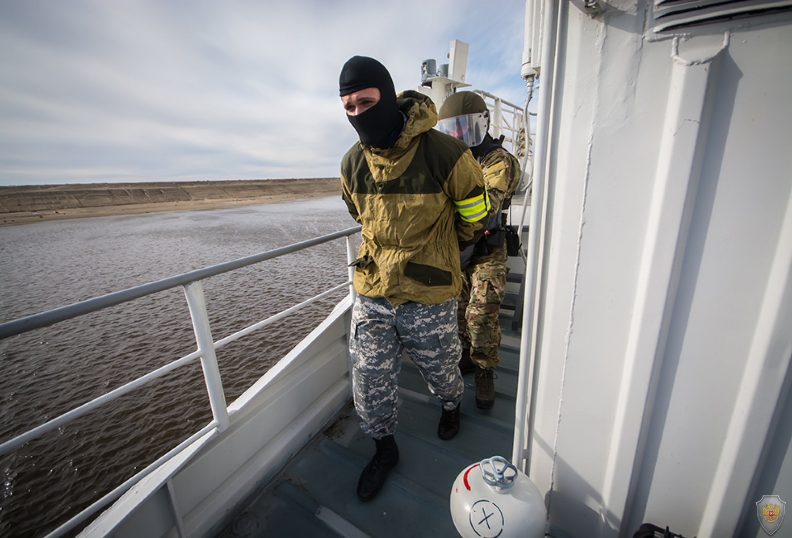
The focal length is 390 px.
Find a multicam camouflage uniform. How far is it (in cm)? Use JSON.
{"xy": [487, 271], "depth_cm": 207.5}
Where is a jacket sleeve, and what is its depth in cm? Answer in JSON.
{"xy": [468, 199], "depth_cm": 151.9}
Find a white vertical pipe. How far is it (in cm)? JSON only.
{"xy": [207, 354], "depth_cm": 152.7}
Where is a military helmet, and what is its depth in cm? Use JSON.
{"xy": [465, 118], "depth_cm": 200.7}
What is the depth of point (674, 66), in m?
0.919
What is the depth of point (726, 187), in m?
0.913
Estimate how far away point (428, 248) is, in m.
1.534
